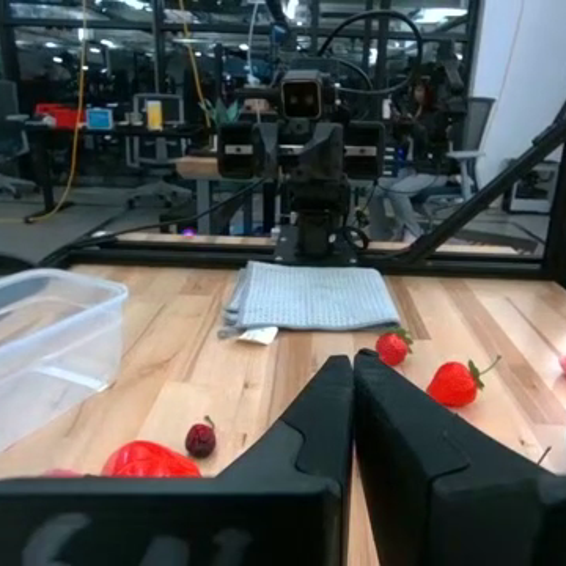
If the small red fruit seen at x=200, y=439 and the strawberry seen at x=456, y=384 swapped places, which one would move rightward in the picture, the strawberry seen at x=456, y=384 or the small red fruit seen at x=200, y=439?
the small red fruit

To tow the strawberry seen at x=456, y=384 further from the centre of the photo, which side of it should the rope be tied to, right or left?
right

